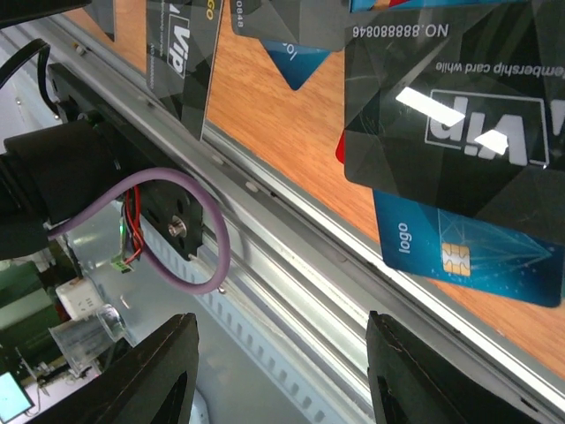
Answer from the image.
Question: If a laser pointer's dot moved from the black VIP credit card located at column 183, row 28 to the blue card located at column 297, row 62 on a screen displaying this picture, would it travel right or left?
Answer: right

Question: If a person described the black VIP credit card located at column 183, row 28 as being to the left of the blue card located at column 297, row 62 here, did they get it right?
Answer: yes

